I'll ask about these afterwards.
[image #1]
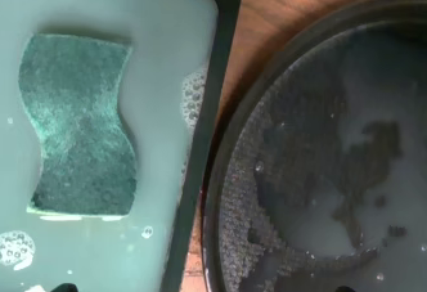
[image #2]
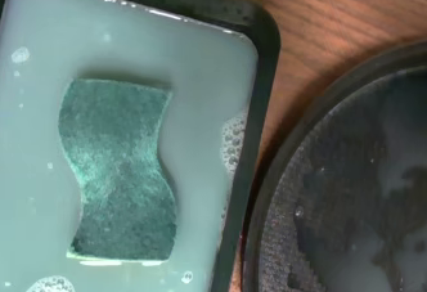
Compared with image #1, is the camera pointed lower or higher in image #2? higher
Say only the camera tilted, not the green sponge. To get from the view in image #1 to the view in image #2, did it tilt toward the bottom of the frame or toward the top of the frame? toward the top of the frame
